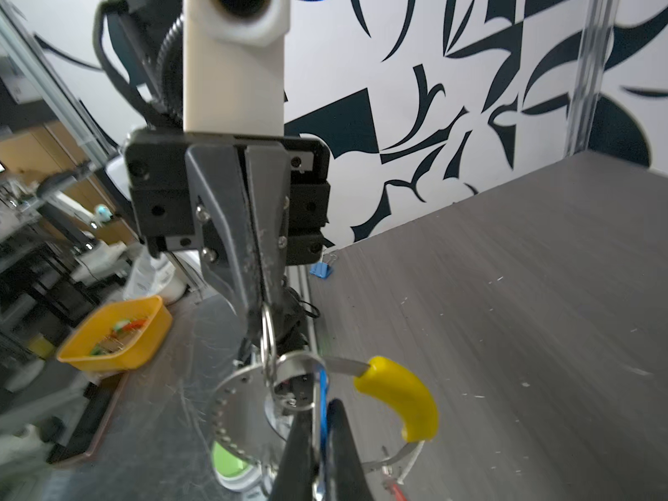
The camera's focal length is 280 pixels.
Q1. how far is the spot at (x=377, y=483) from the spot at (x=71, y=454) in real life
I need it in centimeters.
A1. ~54.2 cm

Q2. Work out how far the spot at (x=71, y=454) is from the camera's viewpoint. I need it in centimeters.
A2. Estimated at 46.9 cm.

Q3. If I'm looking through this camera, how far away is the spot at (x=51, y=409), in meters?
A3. Maybe 0.561 m.

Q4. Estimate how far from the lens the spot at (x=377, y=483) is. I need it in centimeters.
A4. Close to 33.5 cm.

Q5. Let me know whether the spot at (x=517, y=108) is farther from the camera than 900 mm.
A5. no

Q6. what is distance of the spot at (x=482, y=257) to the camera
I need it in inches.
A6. About 21.5 in from the camera.

